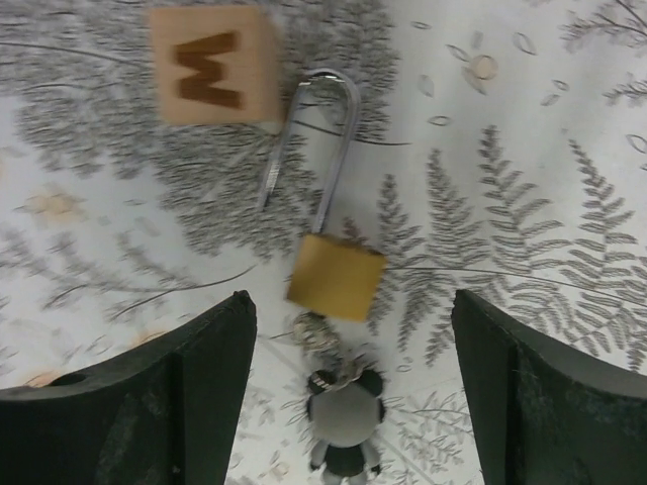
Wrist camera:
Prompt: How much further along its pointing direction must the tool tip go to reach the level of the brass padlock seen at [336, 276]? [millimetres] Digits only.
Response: 8

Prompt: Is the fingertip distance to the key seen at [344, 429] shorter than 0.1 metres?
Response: yes

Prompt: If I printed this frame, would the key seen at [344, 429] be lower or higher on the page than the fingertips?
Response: lower

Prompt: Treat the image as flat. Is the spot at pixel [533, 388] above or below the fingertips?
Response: below

